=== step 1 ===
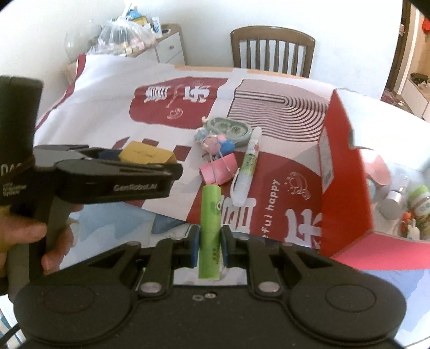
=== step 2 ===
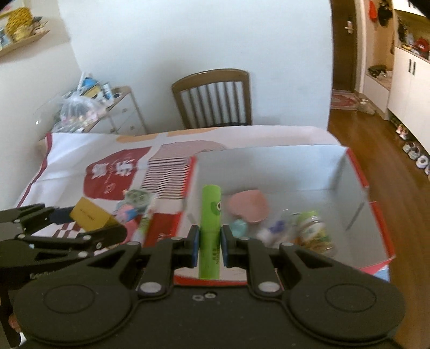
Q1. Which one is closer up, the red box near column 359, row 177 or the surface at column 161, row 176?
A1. red box near column 359, row 177

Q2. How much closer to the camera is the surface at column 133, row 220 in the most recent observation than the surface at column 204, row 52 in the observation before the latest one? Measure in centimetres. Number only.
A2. 64.7

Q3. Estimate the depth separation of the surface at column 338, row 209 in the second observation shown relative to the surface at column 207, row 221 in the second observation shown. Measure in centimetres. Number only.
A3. 18.8

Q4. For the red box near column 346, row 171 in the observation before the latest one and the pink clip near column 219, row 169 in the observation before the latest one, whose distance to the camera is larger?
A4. pink clip

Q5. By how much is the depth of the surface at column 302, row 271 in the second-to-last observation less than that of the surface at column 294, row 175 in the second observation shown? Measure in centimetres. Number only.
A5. 28.3

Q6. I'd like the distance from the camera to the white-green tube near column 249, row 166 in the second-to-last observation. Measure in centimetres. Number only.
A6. 25.8

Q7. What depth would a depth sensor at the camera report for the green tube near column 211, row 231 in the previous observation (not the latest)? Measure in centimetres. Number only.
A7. 12.7

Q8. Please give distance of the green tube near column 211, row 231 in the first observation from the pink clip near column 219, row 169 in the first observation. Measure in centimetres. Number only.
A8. 14.7

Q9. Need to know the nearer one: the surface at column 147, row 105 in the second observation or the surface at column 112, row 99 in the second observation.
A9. surface at column 112, row 99 in the second observation

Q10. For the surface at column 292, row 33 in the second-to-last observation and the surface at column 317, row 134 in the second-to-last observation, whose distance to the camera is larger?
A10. surface at column 292, row 33 in the second-to-last observation

